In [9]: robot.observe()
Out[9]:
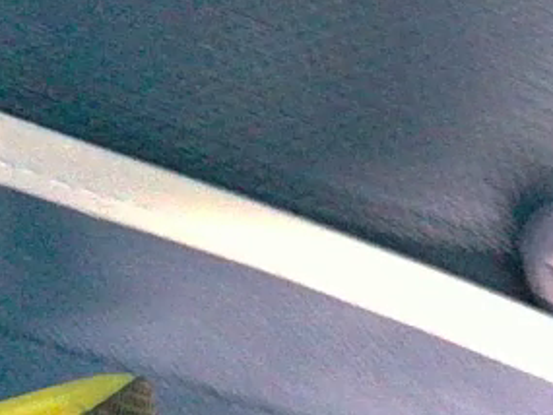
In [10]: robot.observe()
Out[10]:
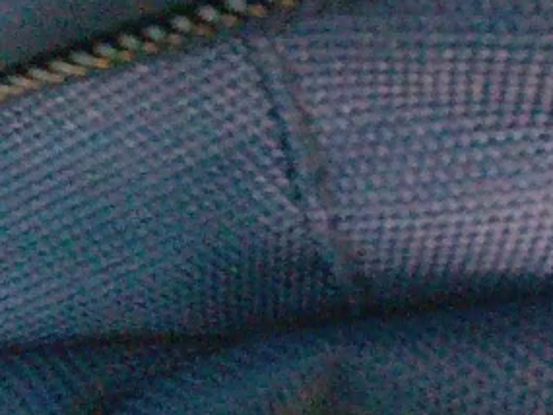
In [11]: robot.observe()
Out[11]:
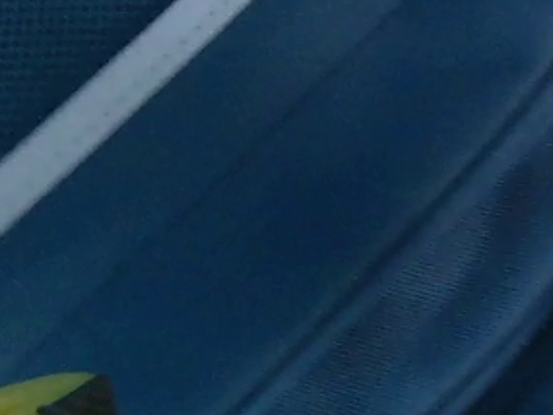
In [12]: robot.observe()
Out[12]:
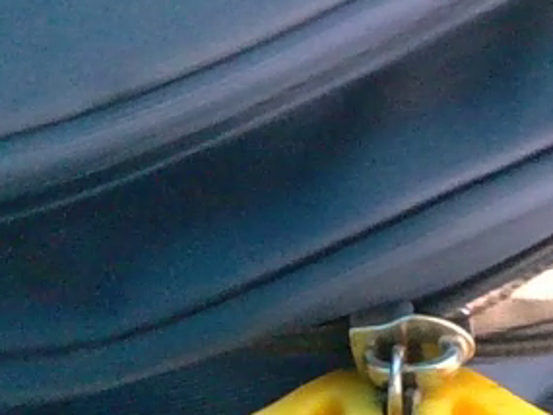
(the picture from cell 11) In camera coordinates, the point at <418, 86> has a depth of 13.1 centimeters.
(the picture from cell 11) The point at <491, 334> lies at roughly 13.8 centimeters from the camera.
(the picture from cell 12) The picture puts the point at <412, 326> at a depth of 8.3 centimeters.
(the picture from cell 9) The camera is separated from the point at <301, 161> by 11.5 centimeters.
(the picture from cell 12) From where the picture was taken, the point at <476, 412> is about 7.9 centimeters away.
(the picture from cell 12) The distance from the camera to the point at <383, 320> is 8.4 centimeters.
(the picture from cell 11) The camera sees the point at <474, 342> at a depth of 13.8 centimeters.
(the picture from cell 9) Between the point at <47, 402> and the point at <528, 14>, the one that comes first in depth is the point at <47, 402>.
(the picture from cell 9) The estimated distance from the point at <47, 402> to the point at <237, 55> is 5.2 centimeters.
